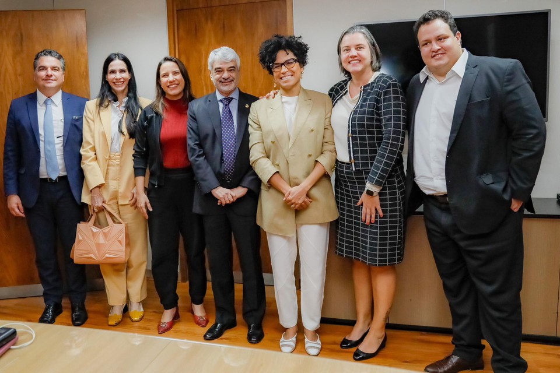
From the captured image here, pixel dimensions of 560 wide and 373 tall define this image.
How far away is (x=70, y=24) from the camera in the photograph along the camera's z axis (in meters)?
3.01

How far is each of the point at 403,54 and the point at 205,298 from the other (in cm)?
208

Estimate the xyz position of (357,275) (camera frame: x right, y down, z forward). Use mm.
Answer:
(412, 475, 2312)

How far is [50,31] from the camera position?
9.82 feet

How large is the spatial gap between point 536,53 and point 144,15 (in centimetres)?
264

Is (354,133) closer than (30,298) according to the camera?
Yes

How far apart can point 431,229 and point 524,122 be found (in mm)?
614

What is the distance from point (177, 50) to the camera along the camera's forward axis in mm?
3262

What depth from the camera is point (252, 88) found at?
10.5 feet

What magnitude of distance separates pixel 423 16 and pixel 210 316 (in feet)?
6.79

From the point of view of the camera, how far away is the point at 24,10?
10.0 ft

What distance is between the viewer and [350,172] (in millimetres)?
2107

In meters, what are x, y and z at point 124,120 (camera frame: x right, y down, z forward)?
(-0.91, -0.39, 2.55)

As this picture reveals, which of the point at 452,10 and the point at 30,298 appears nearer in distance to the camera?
the point at 452,10

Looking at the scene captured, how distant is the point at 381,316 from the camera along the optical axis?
2232 millimetres

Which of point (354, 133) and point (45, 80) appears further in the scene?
point (45, 80)

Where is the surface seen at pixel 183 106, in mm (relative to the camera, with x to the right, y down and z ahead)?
(-550, -457, 2467)

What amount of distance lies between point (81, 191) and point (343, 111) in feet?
5.51

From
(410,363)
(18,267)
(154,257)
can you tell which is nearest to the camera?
(410,363)

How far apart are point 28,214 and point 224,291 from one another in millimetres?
1362

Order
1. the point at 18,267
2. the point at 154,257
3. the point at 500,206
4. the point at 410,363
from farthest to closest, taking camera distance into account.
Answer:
the point at 18,267
the point at 154,257
the point at 410,363
the point at 500,206

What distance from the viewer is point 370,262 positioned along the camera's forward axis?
212cm

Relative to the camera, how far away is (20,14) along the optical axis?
2.96 meters
